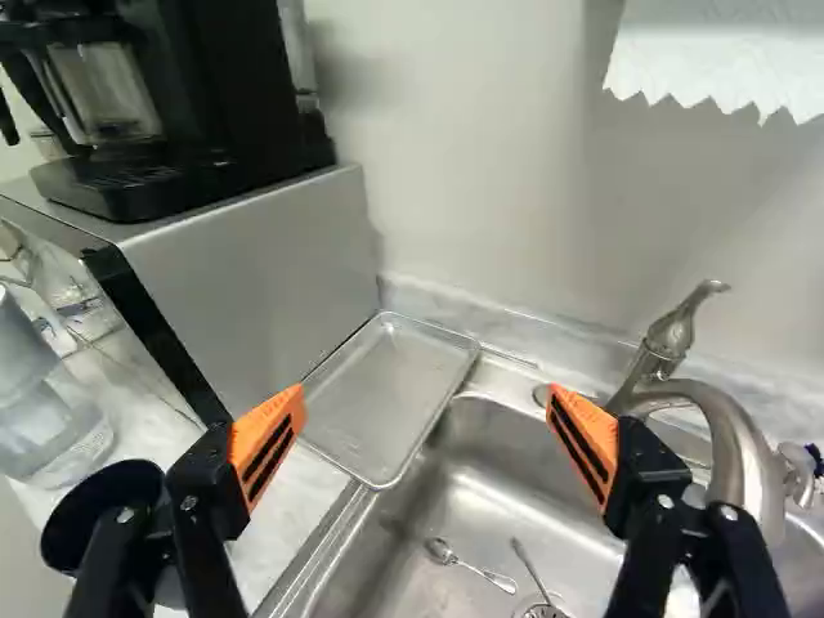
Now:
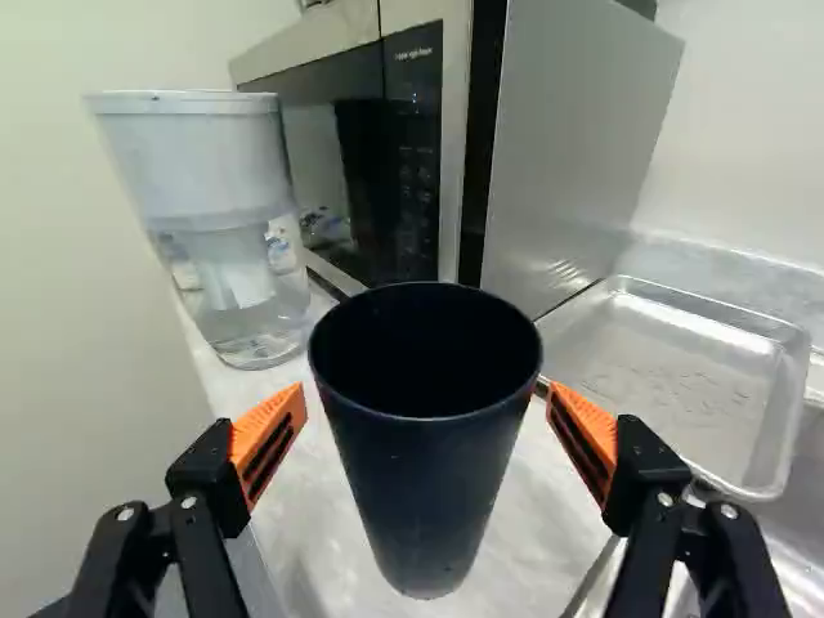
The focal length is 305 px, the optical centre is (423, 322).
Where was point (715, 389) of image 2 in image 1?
[410, 402]
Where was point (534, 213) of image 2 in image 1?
[252, 332]
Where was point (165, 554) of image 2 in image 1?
on the gripper
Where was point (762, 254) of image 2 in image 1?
[456, 292]
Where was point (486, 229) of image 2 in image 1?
[203, 367]
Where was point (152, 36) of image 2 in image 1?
out of view
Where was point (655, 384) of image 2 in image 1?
[375, 408]
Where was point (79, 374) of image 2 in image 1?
out of view
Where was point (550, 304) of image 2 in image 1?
[315, 360]
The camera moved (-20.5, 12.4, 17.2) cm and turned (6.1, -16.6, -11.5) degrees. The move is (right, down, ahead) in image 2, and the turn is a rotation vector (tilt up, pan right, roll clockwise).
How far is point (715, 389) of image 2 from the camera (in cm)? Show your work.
Same point in image 1: (410, 402)
Lens distortion: small
Without the rotation = (410, 402) rotated by (-6.1, 16.6, 11.5) degrees = (480, 445)
Parallax in x = 480 - 715 = -235 px
Pixels from centre = 480 - 423 = 57 px
Depth = (focal length · move right - pixels from centre · move ahead) / parallax = (305 · (-20.5) - 57 · 17.2) / (-235) = (-6252.5 - 980.4) / (-235) = -7232.9 / (-235) = 30.8 cm
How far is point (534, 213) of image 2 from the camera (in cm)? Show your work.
Same point in image 1: (252, 332)
Lens distortion: small
Without the rotation = (252, 332) rotated by (-6.1, 16.6, 11.5) degrees = (352, 339)
Parallax in x = 352 - 534 = -182 px
Pixels from centre = 352 - 423 = -71 px
Depth = (focal length · move right - pixels from centre · move ahead) / parallax = (305 · (-20.5) - (-71) · 17.2) / (-182) = (-6252.5 - (-1221.2)) / (-182) = -5031.3 / (-182) = 27.6 cm
